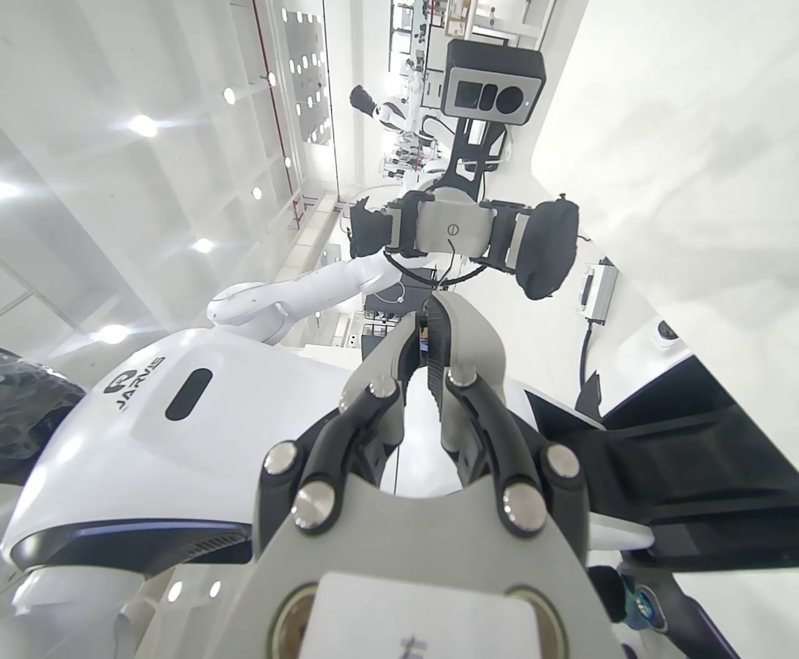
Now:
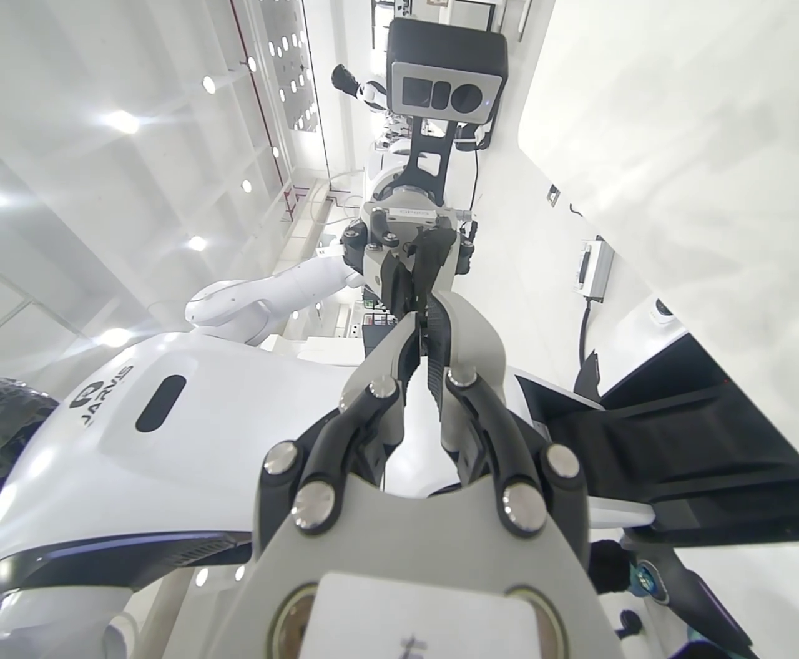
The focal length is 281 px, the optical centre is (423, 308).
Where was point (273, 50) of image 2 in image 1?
[293, 67]
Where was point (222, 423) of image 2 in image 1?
[245, 417]
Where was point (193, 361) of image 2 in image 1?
[220, 355]
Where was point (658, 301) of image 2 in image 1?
[662, 323]
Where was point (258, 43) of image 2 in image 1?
[279, 61]
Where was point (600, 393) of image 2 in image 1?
[601, 413]
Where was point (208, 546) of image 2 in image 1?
[221, 538]
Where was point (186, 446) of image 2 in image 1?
[211, 437]
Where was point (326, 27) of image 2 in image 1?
[346, 50]
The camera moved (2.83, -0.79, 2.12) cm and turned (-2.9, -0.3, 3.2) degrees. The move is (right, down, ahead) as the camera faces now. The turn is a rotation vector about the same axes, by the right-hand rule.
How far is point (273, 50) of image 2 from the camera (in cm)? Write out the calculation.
Match in image 1: (293, 67)
Lens distortion: small
With the camera's turn undone = (293, 67) rotated by (2.9, 0.3, -3.2) degrees = (275, 50)
Shift in x = 275 - 273 = 2 px, too small to triangulate
Estimated depth ≈ 578.6 cm
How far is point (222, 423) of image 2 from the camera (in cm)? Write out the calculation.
Match in image 1: (245, 417)
Lens distortion: small
With the camera's turn undone = (245, 417) rotated by (2.9, 0.3, -3.2) degrees = (256, 410)
Shift in x = 256 - 222 = 34 px
Pixels from centre = 256 - 423 = -167 px
Depth = (focal length * move right - pixels from centre * move ahead) / shift = (281 * 2.83 - (-167) * 2.12) / 34 = (795.23 - (-354.04)) / 34 = 1149.27 / 34 = 33.8 cm
